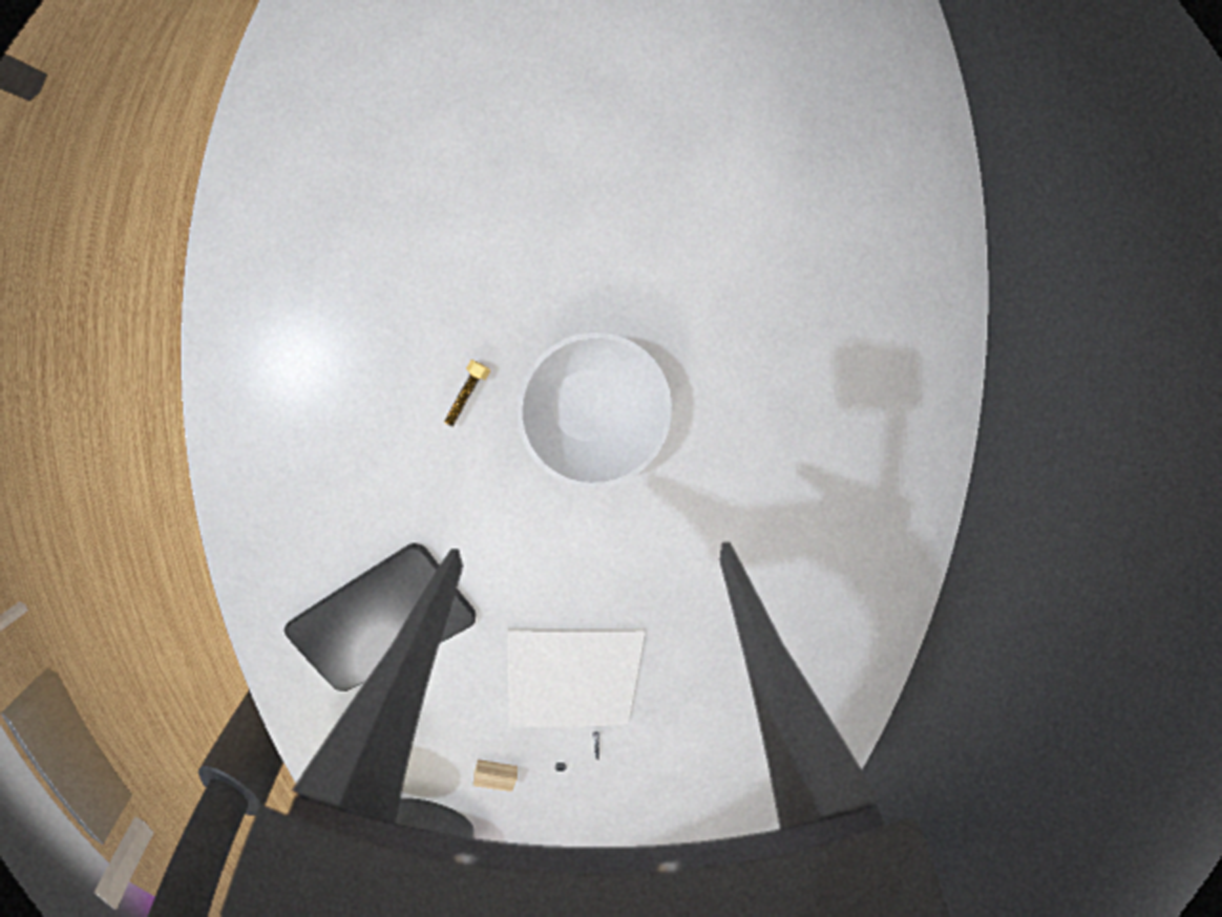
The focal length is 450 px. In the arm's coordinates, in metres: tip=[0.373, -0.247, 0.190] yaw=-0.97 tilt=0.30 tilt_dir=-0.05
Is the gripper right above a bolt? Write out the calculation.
Bolt: at (466, 390)
Spot straight below the gripper: (561, 468)
Error right in the image ≈ -0.053 m
Error up in the image ≈ 0.048 m
Image right, in the arm's axes = (cos(yaw), sin(yaw)) = (cos(-0.97), sin(-0.97)) = (0.565, -0.825)
Image up, in the arm's axes = (-sin(yaw), cos(yaw)) = (0.825, 0.565)
Move = error right × image right + error up × image up = -0.053 × (0.565, -0.825) + 0.048 × (0.825, 0.565) = (0.010, 0.071) m
New position = tip + move = (0.373, -0.247) + (0.010, 0.071) = (0.383, -0.176) m
Distance to move = √(0.010² + 0.071²) = 0.072 m
Lined up (within 0.02 m)? 0.072 ≥ 0.02, so no
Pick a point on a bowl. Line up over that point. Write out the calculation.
Bowl: at (594, 409)
Spot straight below the gripper: (561, 468)
Error right in the image ≈ 0.025 m
Error up in the image ≈ 0.030 m
Image right, in the arm's axes = (cos(yaw), sin(yaw)) = (cos(-0.97), sin(-0.97)) = (0.565, -0.825)
Image up, in the arm's axes = (-sin(yaw), cos(yaw)) = (0.825, 0.565)
Move = error right × image right + error up × image up = 0.025 × (0.565, -0.825) + 0.030 × (0.825, 0.565) = (0.039, -0.004) m
New position = tip + move = (0.373, -0.247) + (0.039, -0.004) = (0.412, -0.251) m
Distance to move = √(0.039² + (-0.004)²) = 0.039 m
Lined up to begin with (within 0.02 m)? 0.039 ≥ 0.02, so no
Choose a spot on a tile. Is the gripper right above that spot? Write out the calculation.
Tile: at (571, 677)
Spot straight below the gripper: (561, 468)
Error right in the image ≈ -0.002 m
Error up in the image ≈ -0.172 m
Image right, in the arm's axes = (cos(yaw), sin(yaw)) = (cos(-0.97), sin(-0.97)) = (0.565, -0.825)
Image up, in the arm's axes = (-sin(yaw), cos(yaw)) = (0.825, 0.565)
Move = error right × image right + error up × image up = -0.002 × (0.565, -0.825) + (-0.172) × (0.825, 0.565) = (-0.143, -0.096) m
New position = tip + move = (0.373, -0.247) + (-0.143, -0.096) = (0.230, -0.343) m
Distance to move = √((-0.143)² + (-0.096)²) = 0.172 m
Lined up (within 0.02 m)? 0.172 ≥ 0.02, so no
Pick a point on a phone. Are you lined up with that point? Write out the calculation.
Phone: at (369, 618)
Spot straight below the gripper: (561, 468)
Error right in the image ≈ -0.146 m
Error up in the image ≈ -0.105 m
Image right, in the arm's axes = (cos(yaw), sin(yaw)) = (cos(-0.97), sin(-0.97)) = (0.565, -0.825)
Image up, in the arm's axes = (-sin(yaw), cos(yaw)) = (0.825, 0.565)
Move = error right × image right + error up × image up = -0.146 × (0.565, -0.825) + (-0.105) × (0.825, 0.565) = (-0.169, 0.061) m
New position = tip + move = (0.373, -0.247) + (-0.169, 0.061) = (0.204, -0.186) m
Distance to move = √((-0.169)² + 0.061²) = 0.180 m
Lined up (within 0.02 m)? 0.180 ≥ 0.02, so no
